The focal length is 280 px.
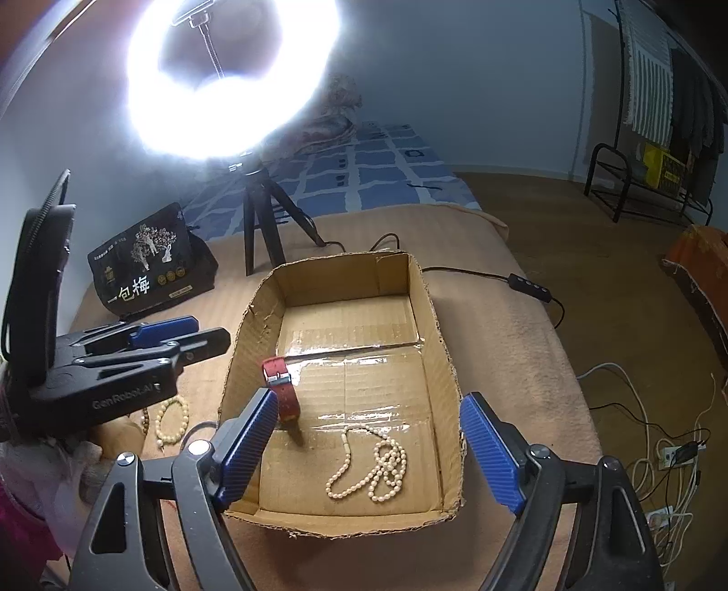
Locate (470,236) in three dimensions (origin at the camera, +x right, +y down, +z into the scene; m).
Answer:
(0.169, -0.128, 0.420)

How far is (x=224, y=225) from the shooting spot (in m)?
0.589

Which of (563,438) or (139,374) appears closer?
(139,374)

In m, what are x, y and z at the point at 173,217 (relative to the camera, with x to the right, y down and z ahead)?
(-0.291, -0.147, 0.329)

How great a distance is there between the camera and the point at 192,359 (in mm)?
147

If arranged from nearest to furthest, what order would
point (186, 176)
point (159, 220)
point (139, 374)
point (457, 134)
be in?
point (139, 374), point (159, 220), point (186, 176), point (457, 134)

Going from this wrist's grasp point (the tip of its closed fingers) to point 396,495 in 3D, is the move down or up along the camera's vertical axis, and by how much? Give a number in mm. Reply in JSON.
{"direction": "down", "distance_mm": 105}

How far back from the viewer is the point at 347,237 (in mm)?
446

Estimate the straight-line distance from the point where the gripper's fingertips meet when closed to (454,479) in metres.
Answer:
0.097

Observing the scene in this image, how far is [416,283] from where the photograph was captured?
0.285m

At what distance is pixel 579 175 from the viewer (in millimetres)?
1339

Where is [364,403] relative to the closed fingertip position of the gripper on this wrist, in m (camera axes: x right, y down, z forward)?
(-0.003, 0.044, 0.119)

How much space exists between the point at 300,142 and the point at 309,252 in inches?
28.92

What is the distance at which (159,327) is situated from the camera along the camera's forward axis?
16.8 cm

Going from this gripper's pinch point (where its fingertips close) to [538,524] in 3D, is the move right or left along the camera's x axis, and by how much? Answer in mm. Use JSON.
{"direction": "right", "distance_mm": 41}

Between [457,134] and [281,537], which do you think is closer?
[281,537]

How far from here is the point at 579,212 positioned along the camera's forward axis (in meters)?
1.092

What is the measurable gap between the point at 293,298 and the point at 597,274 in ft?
3.554

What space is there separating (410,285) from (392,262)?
3.3cm

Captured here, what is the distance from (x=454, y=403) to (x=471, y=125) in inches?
65.62

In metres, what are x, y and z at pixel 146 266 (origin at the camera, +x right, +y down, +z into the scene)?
(-0.357, -0.081, 0.347)

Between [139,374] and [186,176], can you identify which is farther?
[186,176]

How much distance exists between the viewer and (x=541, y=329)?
288mm

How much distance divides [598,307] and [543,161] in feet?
4.011

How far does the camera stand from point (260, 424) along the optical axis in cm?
9.6

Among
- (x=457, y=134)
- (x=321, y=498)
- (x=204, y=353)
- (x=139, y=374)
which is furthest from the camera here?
(x=457, y=134)

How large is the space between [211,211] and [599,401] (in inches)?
45.87
